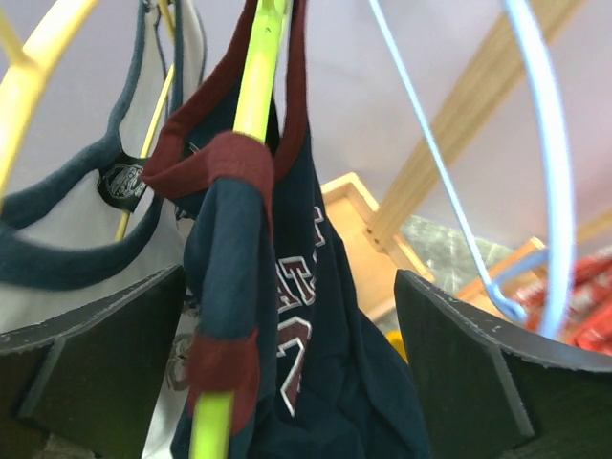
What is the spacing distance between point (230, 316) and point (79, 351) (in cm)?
3.9

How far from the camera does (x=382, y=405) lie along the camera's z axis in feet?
1.494

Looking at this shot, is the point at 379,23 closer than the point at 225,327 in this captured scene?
No

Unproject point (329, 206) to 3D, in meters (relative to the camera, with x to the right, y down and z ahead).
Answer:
(0.046, -0.048, 0.693)

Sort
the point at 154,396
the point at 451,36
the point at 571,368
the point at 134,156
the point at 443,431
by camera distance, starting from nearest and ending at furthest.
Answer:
1. the point at 571,368
2. the point at 443,431
3. the point at 154,396
4. the point at 134,156
5. the point at 451,36

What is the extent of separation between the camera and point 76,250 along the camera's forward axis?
0.468ft

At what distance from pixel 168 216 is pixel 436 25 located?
15.18 inches

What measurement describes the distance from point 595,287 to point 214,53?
593mm

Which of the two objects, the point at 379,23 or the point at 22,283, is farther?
the point at 379,23

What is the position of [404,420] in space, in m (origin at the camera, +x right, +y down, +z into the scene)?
(0.118, 0.224, 0.442)

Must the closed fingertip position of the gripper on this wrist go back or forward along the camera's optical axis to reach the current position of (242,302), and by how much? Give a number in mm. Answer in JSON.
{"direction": "back", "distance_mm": 39}

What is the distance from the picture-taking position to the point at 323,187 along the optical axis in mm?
656

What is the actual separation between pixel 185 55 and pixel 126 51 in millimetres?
292

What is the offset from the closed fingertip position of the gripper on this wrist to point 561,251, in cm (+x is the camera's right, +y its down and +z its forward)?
(13.4, -0.8, 3.5)

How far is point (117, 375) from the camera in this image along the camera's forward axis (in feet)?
0.318

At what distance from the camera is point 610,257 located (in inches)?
16.45

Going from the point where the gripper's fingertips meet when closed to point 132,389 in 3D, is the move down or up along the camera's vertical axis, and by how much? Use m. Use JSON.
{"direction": "down", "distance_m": 0.027}

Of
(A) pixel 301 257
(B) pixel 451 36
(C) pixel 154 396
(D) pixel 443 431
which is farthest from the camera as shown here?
(B) pixel 451 36

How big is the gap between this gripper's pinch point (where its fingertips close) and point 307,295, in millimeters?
228

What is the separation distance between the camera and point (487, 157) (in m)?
0.569

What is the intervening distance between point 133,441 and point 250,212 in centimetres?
7.5

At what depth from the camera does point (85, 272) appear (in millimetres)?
148

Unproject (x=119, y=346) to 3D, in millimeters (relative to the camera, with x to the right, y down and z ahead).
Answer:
(-49, 30, 98)

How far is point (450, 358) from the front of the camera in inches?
3.68

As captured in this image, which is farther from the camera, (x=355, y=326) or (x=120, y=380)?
(x=355, y=326)

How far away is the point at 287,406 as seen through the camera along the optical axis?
0.405 m

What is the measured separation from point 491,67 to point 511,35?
3.1 cm
